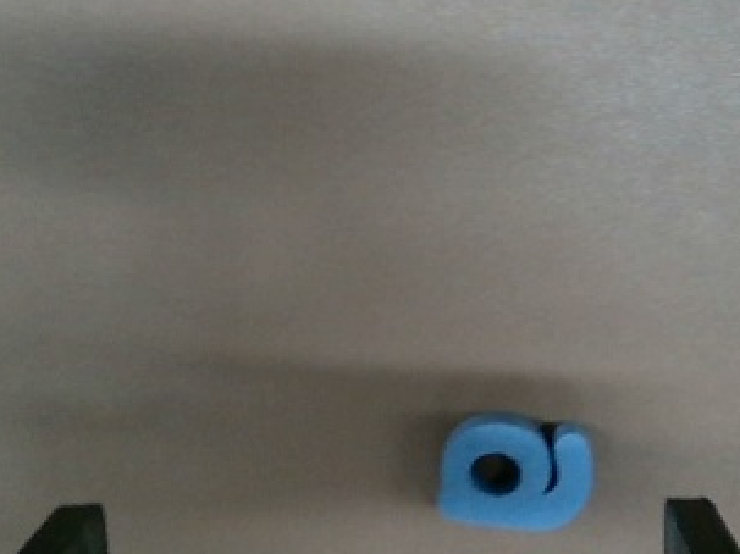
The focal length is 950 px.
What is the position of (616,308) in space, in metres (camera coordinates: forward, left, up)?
(0.210, -0.055, -0.007)

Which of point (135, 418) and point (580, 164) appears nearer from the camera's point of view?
point (580, 164)

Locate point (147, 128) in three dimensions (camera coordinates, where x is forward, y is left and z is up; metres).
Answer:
(0.211, 0.049, 0.033)

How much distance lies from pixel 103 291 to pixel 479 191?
8.7 centimetres

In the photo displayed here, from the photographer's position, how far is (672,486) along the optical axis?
218mm

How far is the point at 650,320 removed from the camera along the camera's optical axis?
0.690 ft

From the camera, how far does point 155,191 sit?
21.4 cm

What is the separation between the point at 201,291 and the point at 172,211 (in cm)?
1.9

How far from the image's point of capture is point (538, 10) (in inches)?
7.82

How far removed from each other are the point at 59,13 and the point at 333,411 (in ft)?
0.35

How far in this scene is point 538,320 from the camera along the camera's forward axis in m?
0.21

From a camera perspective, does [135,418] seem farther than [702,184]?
Yes

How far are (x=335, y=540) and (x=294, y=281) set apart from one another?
6.1 centimetres

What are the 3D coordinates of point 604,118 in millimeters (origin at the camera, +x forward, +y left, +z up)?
(202, -51, 35)

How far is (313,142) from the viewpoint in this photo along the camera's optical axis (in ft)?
0.68

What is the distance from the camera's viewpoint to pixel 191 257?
21.6cm

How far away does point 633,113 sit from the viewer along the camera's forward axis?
20.1 centimetres

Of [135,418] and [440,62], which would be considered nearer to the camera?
[440,62]

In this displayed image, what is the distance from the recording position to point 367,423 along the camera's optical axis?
221mm

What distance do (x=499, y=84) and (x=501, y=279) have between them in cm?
4.3

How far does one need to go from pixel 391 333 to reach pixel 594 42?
7.9 centimetres
